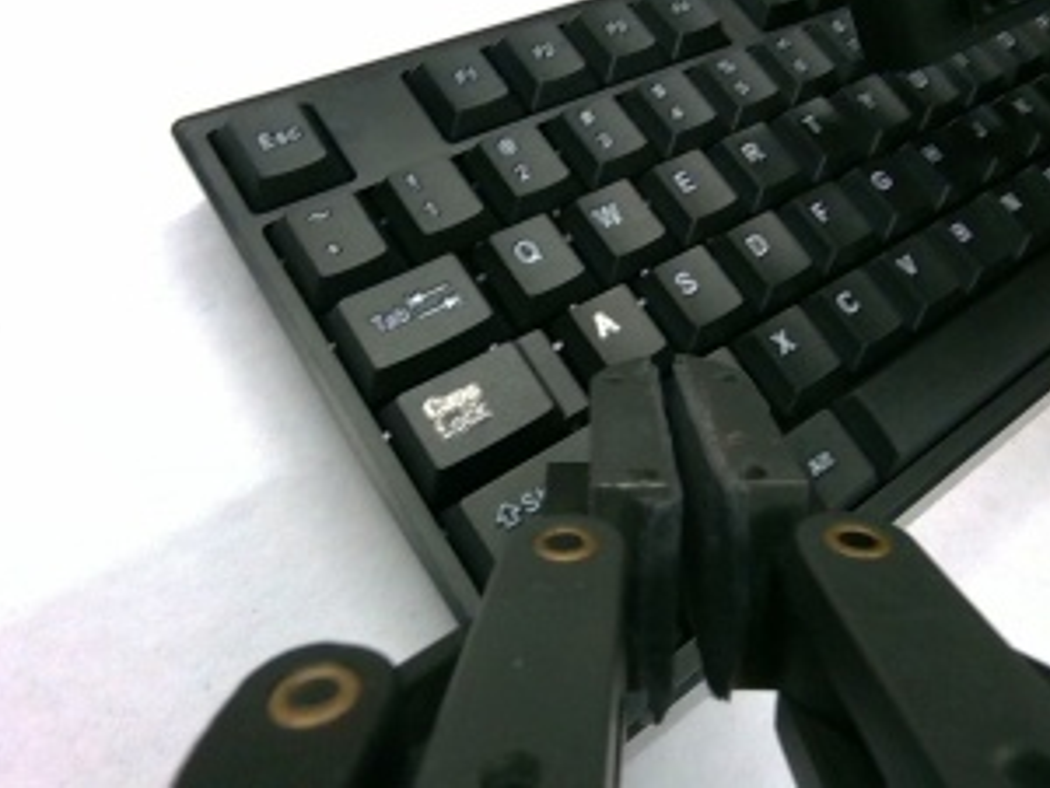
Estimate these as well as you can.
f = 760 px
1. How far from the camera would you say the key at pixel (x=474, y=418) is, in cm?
The camera sees the key at pixel (x=474, y=418) at a depth of 11.9cm.
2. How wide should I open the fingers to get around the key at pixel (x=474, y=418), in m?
The real width of the key at pixel (x=474, y=418) is roughly 0.017m.
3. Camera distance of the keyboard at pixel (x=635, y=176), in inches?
The distance from the camera to the keyboard at pixel (x=635, y=176) is 6.0in.
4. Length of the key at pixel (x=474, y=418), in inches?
At its longest, the key at pixel (x=474, y=418) measures roughly 1.0in.
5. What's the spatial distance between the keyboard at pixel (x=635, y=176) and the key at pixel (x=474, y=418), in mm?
The estimated distance from the key at pixel (x=474, y=418) to the keyboard at pixel (x=635, y=176) is 63mm.
